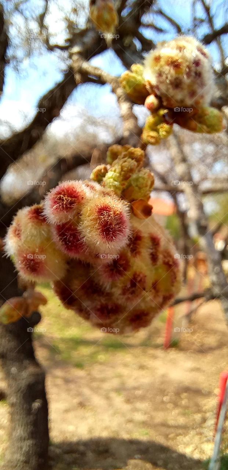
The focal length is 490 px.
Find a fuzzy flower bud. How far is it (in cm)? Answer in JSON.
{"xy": [125, 282], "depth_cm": 12.5}
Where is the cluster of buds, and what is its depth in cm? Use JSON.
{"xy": [97, 248], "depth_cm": 11.2}
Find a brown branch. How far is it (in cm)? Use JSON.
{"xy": [121, 98], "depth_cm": 14.2}
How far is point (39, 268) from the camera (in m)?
0.12
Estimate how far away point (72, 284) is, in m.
0.13
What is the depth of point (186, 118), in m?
0.12
